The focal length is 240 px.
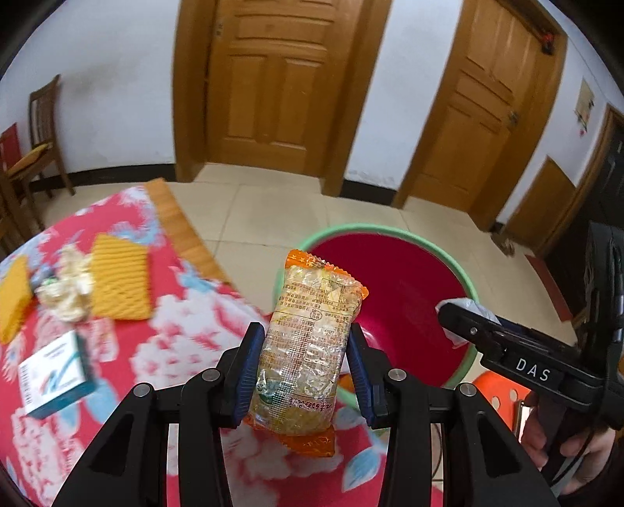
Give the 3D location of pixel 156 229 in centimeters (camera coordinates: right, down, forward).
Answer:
(-16.9, -4.2, 23.1)

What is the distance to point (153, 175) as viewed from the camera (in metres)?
1.190

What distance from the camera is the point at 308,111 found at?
119.0 centimetres

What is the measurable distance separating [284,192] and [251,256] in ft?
1.708

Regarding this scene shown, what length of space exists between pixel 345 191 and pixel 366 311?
1040 mm

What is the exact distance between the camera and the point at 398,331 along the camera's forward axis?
42.8cm

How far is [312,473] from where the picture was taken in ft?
0.378

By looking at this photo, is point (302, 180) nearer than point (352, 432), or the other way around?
point (352, 432)

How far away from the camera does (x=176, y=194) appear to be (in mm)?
1169

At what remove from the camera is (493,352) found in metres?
0.092

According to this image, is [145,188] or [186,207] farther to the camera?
[186,207]

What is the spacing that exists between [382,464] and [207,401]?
14.4 cm

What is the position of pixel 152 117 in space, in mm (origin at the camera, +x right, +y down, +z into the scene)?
(-848, -818, 928)

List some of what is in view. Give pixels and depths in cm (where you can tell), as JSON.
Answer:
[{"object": "orange-edged clear snack packet", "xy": [312, 339]}, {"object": "crumpled wrapper", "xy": [66, 293]}, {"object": "white-teal box", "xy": [54, 378]}, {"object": "red floral cloth", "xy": [175, 343], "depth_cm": 15.9}]

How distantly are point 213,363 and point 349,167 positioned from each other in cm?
129.4

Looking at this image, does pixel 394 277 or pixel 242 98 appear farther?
pixel 242 98

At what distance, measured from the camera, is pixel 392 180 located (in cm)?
131.1

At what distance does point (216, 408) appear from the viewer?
62 mm
